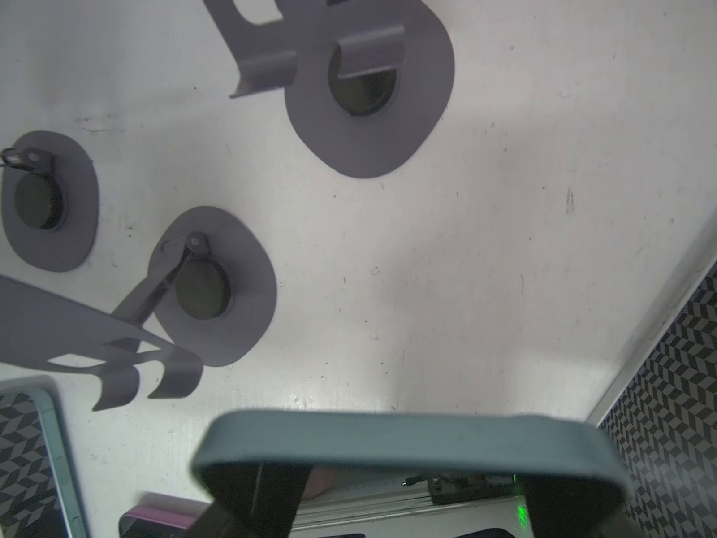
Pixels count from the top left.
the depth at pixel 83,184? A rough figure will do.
0.21 metres.
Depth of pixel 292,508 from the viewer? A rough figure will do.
0.09 metres.
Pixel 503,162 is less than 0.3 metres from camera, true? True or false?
True.
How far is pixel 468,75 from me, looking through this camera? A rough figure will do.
0.14 metres.
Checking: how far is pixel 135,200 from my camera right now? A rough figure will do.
0.20 metres.
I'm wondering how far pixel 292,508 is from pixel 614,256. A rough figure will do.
0.15 metres.
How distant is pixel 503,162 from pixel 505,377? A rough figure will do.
0.09 metres.
